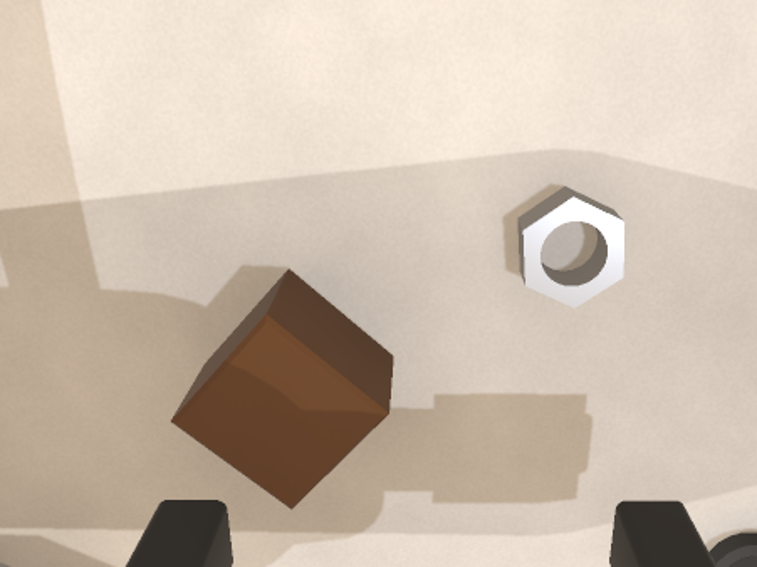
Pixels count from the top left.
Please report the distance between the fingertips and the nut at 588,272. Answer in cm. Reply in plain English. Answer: It's 6.1 cm.
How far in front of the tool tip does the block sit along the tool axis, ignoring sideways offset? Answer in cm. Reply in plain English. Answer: 0.7 cm.
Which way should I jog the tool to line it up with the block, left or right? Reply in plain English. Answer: Looks like left.
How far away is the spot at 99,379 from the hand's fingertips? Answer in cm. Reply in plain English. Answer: Distance is 8.1 cm.
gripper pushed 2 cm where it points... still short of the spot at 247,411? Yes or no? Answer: No
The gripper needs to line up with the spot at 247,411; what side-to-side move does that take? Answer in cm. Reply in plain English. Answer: Something like 3.2 cm left.
